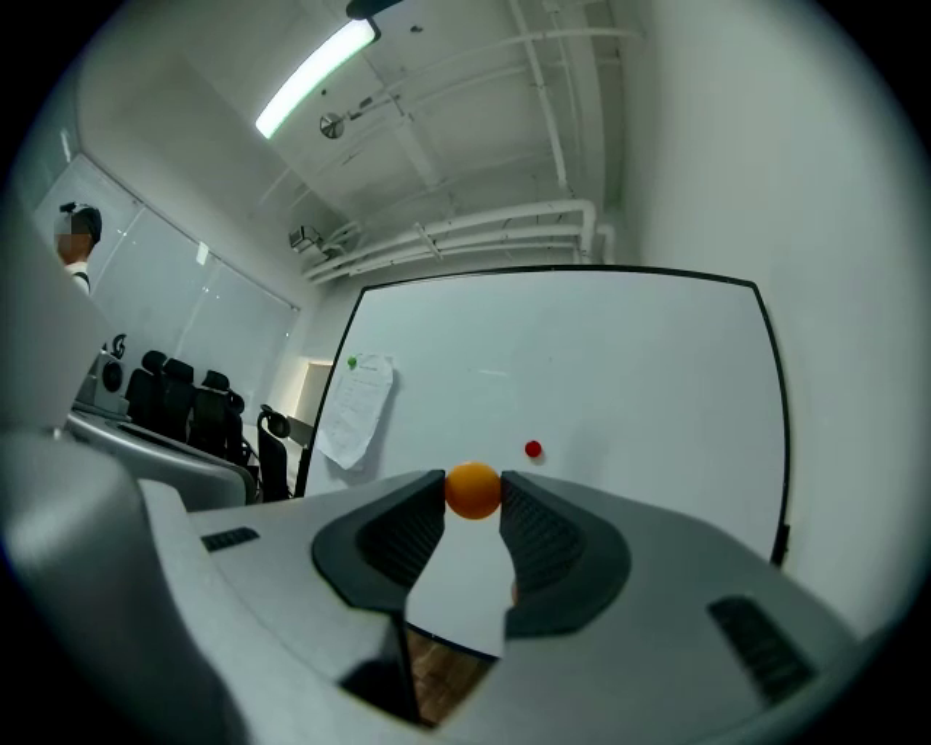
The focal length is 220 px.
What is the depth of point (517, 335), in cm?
46.7
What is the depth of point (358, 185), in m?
1.99
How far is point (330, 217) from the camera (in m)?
2.46
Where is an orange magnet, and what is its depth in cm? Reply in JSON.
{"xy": [474, 491], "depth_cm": 9.2}
